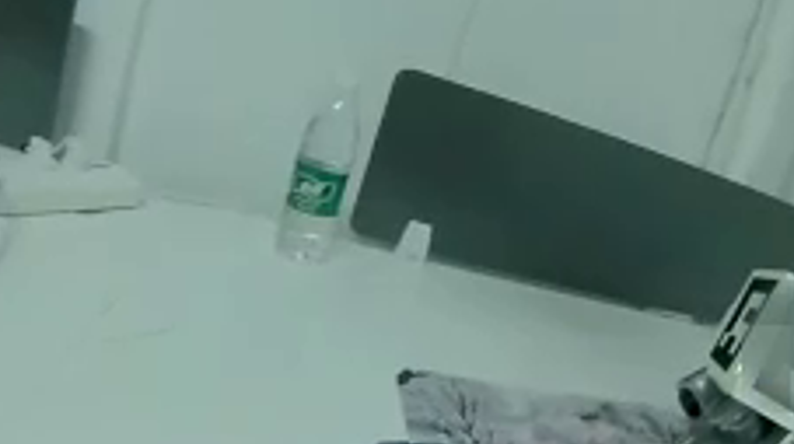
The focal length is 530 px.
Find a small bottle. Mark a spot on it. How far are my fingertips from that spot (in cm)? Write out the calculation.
Where the fingertips would meet: pixel (442, 438), depth ≈ 11.0 cm
Small bottle: pixel (330, 145), depth ≈ 58.4 cm
Forward = object depth - fingertip depth = 58.4 - 11.0 = 47.4 cm
Right of the fingertips ≈ -9.2 cm
Down from the fingertips ≈ -11.2 cm
Straight-line distance = √(forward² + right² + down²) = √(47.4² + (-9.2)² + (-11.2)²) = 49.6 cm
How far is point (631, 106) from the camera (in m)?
0.847
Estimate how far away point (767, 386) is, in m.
0.192
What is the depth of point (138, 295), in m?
0.433
